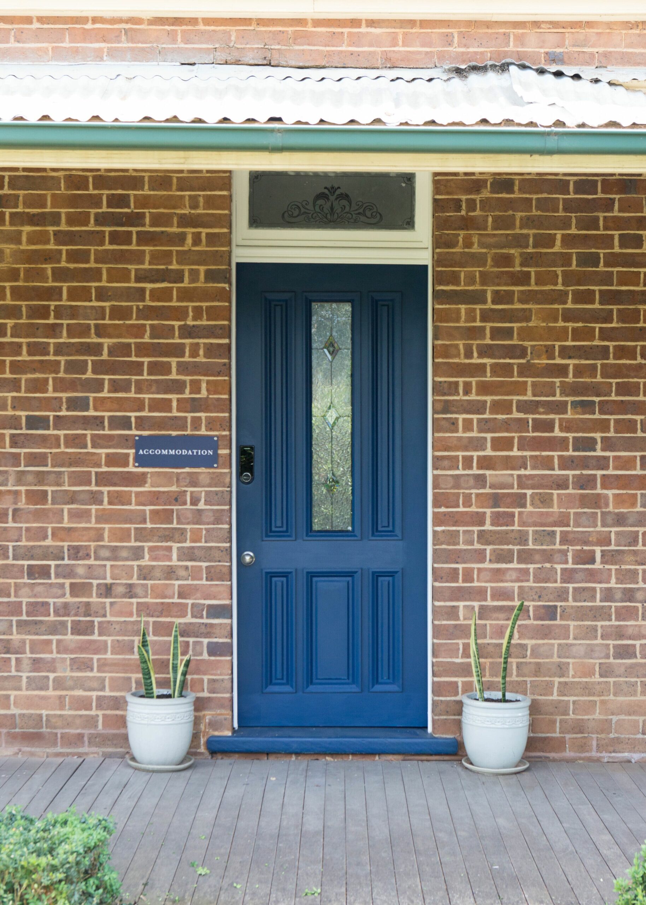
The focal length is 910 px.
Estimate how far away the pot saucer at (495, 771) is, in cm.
450.4
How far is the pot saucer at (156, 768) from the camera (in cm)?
452.0
